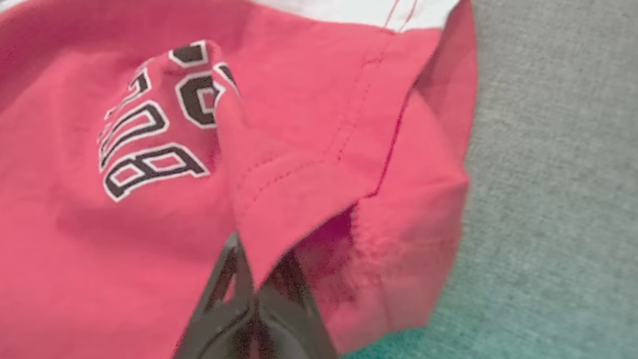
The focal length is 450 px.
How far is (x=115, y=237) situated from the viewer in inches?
4.27

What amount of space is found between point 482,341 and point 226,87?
8.7 cm

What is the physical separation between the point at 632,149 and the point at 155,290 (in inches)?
5.01

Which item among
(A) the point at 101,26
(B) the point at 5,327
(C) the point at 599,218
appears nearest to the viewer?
(B) the point at 5,327

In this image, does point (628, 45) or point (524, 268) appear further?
point (628, 45)

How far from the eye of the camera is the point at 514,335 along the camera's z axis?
0.338ft

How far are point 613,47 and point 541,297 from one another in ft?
0.30

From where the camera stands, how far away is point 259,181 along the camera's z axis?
98 mm

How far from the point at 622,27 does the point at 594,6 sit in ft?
0.04

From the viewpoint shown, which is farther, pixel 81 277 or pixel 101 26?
pixel 101 26

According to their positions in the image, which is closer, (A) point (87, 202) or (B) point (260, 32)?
(A) point (87, 202)

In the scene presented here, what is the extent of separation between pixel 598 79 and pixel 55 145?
158 millimetres

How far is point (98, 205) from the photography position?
10.9 centimetres

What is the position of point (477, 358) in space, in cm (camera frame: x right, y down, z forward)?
(3.4, 3.9, 10.1)

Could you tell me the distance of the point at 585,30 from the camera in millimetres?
160

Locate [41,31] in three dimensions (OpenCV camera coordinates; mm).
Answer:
(-87, -47, 134)

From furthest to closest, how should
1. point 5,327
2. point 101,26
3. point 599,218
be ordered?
point 101,26 > point 599,218 > point 5,327

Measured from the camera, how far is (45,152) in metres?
0.12

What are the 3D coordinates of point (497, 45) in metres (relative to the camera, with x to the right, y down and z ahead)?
(0.056, -0.043, 0.158)

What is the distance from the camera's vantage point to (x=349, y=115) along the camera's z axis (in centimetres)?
12.3

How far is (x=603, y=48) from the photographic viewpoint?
154 millimetres

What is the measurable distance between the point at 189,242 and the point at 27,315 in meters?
0.04

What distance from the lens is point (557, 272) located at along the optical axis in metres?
0.11
